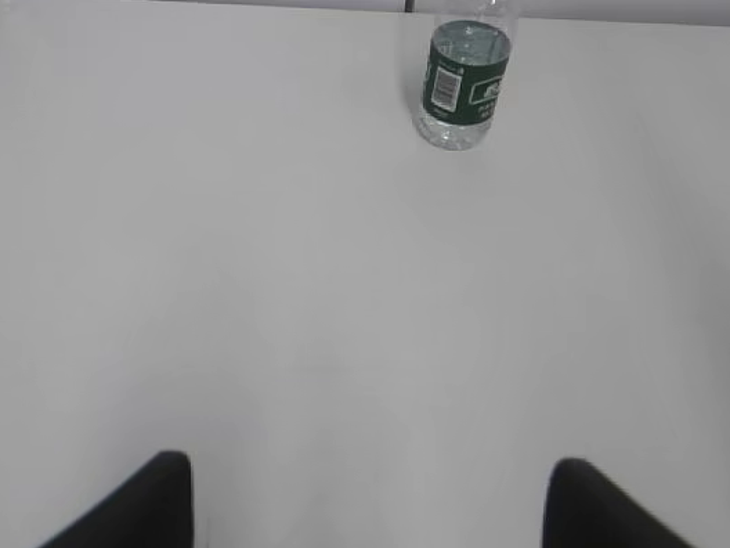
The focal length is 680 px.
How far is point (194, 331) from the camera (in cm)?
41.7
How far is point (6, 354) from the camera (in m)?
0.399
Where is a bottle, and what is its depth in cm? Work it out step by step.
Location: (472, 38)
Edge pixels: (429, 63), (501, 77)
Size in the image = √((501 - 429)² + (77 - 63)²) = 73 px
Actual size ≈ 5.4 cm
Distance = focal length × actual size / size in the image = 680 × 5.4 / 73 = 50.3 cm
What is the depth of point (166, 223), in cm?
47.5
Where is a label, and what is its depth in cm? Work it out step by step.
Location: (461, 93)
Edge pixels: (425, 79), (498, 94)
Size in the image = √((498 - 425)² + (94 - 79)²) = 75 px
Actual size ≈ 5.6 cm
Distance = focal length × actual size / size in the image = 680 × 5.6 / 75 = 50.8 cm
